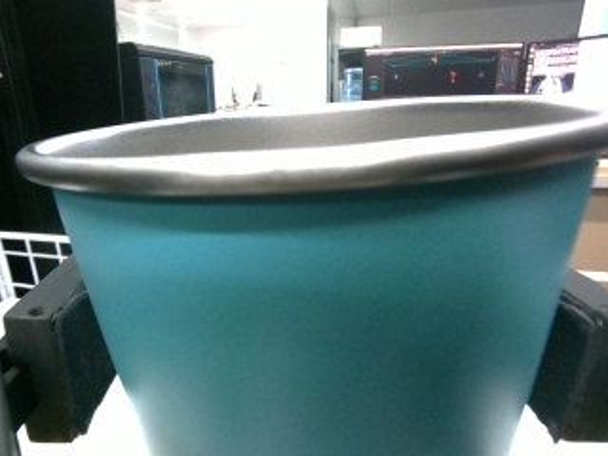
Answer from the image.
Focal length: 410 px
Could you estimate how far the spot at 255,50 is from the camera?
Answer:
The spot at 255,50 appears at a camera distance of 4.51 meters.
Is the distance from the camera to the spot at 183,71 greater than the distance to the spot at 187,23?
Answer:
no
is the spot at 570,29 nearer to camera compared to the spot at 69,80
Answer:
no
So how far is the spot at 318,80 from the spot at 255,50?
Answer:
The estimated distance from the spot at 255,50 to the spot at 318,80 is 0.77 meters.
